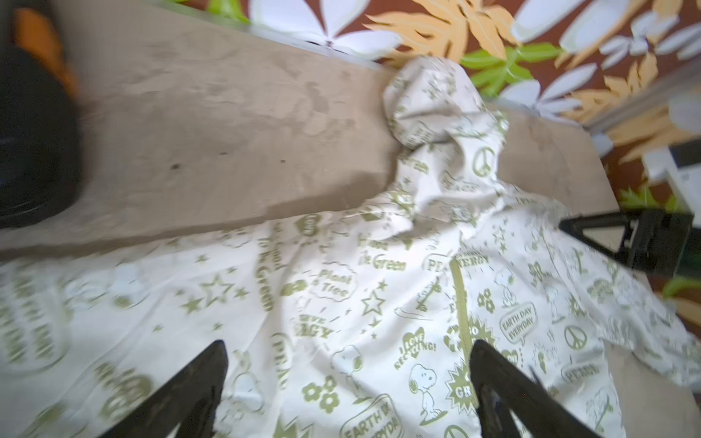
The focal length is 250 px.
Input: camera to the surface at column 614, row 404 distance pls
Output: approximately 0.338 meters
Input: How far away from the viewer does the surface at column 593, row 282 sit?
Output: approximately 0.416 meters
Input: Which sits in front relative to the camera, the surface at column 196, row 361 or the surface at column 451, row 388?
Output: the surface at column 196, row 361
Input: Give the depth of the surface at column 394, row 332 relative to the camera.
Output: approximately 0.278 meters
